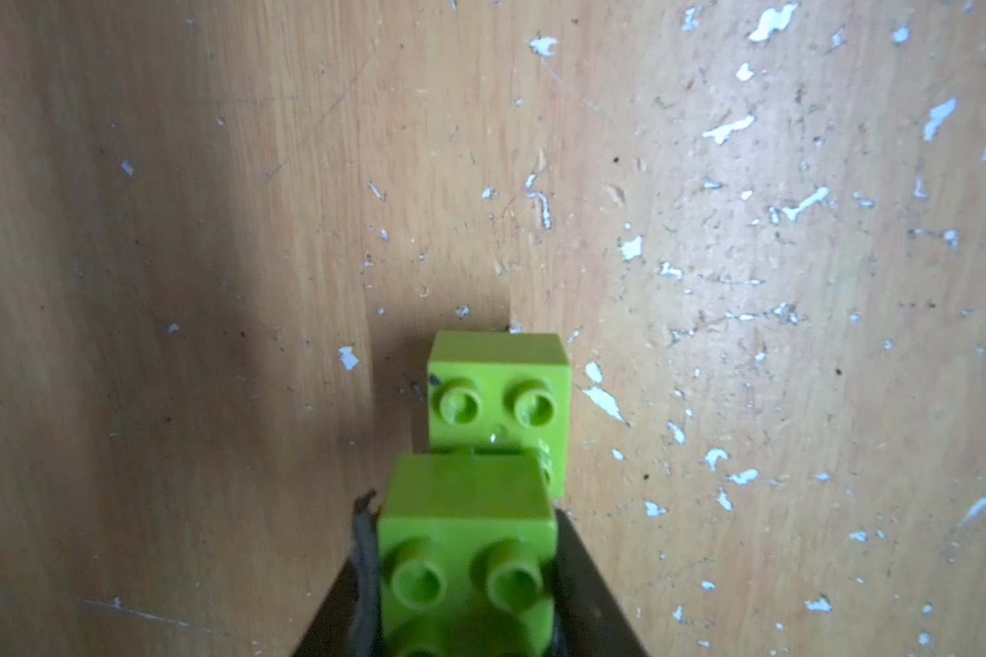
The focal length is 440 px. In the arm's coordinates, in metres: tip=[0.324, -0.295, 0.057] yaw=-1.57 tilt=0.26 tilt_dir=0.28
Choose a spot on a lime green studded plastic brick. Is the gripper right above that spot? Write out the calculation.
Lime green studded plastic brick: at (468, 523)
Spot straight below the gripper: (460, 531)
Offset right in the image ≈ 0.003 m
Offset up in the image ≈ 0.019 m
Image right, in the arm's axes = (cos(yaw), sin(yaw)) = (cos(-1.57), sin(-1.57)) = (0.001, -1.000)
Image up, in the arm's axes = (-sin(yaw), cos(yaw)) = (1.000, 0.001)
Move = offset right × image right + offset up × image up = 0.003 × (0.001, -1.000) + 0.019 × (1.000, 0.001) = (0.019, -0.003) m
Target = tip + move = (0.324, -0.295) + (0.019, -0.003) = (0.343, -0.298) m
Distance to move = √(0.019² + (-0.003)²) = 0.019 m
Lined up (within 0.02 m)? 0.019 < 0.02, so yes
